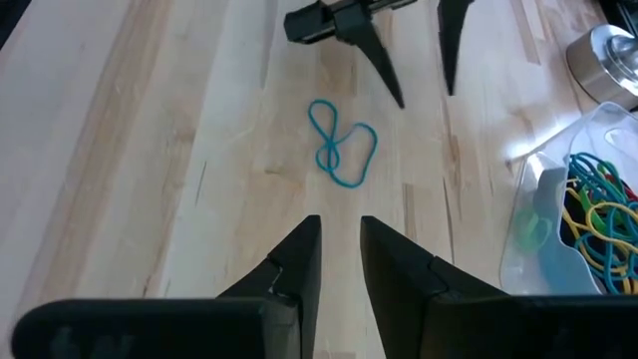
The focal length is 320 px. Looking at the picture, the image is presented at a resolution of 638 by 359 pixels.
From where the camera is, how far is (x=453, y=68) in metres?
0.244

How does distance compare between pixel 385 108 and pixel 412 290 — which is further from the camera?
pixel 385 108

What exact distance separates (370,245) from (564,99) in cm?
45.5

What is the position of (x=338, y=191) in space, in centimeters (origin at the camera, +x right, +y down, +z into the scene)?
(1.7, 1.2, 26.6)

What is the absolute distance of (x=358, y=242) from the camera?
254mm

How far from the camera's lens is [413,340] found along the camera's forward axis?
6.9 cm

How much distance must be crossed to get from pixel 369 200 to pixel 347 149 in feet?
0.162

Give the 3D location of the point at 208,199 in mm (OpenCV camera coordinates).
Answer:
(-77, 16, 233)

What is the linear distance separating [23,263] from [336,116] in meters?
0.241

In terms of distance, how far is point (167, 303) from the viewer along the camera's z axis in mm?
34

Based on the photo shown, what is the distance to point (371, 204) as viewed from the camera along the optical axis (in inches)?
10.64

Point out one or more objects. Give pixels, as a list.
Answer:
- loose teal band [341, 145]

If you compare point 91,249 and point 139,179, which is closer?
point 91,249

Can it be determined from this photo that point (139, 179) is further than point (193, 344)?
Yes

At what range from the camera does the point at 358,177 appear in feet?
0.909

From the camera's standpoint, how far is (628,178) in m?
0.388

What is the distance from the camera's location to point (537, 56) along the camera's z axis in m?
0.434

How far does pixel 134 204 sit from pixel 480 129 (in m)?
0.332
